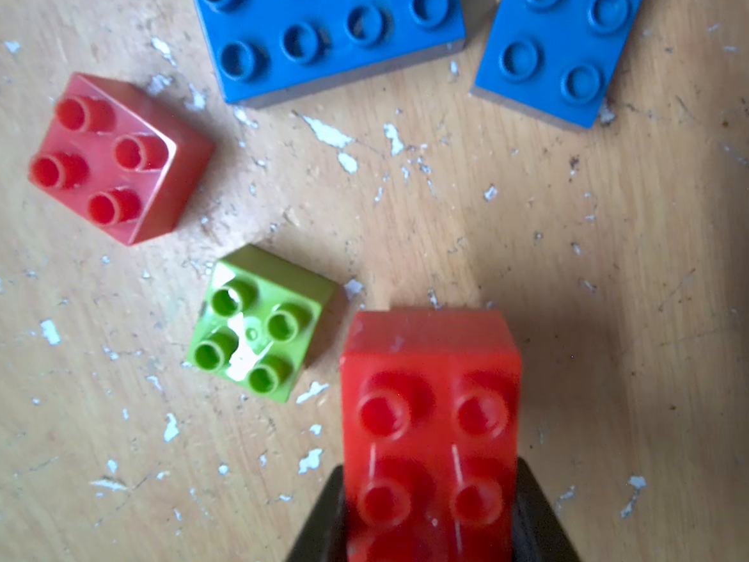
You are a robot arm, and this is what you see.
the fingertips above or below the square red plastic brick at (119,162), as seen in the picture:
below
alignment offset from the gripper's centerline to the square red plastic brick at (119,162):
7.6 cm to the left / 5.6 cm up
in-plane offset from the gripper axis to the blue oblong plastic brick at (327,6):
2.2 cm to the left / 8.9 cm up
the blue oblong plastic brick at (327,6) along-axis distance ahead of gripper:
5.4 cm
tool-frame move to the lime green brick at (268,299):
4.1 cm to the left / 2.1 cm up / 3.8 cm forward
